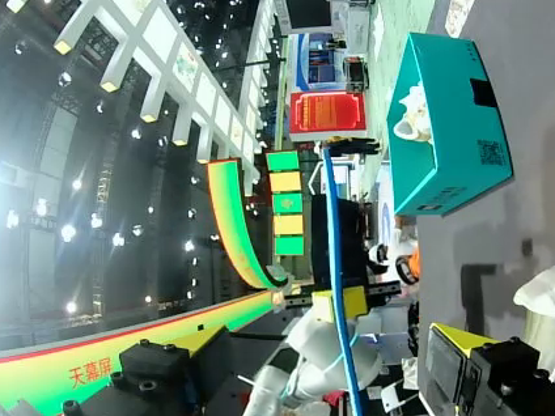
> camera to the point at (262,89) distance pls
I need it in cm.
914.7 cm
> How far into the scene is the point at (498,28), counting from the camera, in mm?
280 mm
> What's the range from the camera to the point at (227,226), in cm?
819.0 cm
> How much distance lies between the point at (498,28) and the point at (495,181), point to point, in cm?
27.8 cm
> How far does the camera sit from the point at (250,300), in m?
8.359 m
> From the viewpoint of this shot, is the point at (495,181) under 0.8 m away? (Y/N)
Y
